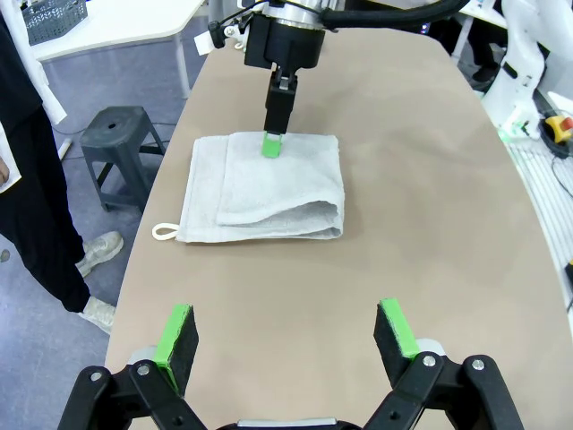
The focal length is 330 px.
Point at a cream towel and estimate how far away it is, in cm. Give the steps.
Pixel: (269, 193)
Edges: (187, 188), (342, 183)
Span in the image = √((342 - 187)² + (188 - 183)²) = 155 px
Physical span ≈ 20.5 cm
Distance from the camera = focal length × physical span / span in the image = 330 × 20.5 / 155 = 43.6 cm
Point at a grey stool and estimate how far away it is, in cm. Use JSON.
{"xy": [121, 134], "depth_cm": 114.8}
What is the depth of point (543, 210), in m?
0.609
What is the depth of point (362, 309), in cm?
33.7
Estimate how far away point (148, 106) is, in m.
1.936
